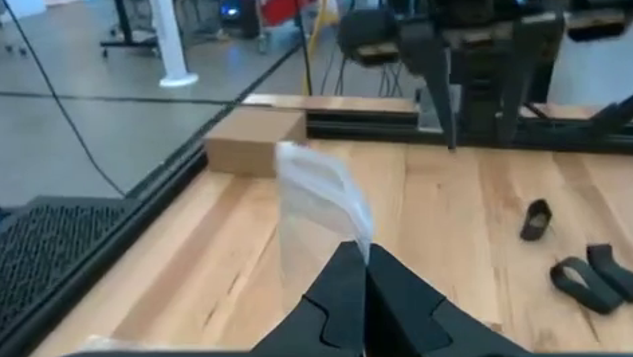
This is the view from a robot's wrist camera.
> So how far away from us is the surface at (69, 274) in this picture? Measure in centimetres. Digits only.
39.0
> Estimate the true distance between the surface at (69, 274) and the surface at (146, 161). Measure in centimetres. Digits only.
206.8
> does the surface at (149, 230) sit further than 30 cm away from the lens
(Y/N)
Y
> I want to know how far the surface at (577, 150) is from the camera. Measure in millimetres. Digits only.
576
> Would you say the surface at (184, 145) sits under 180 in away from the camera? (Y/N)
Y
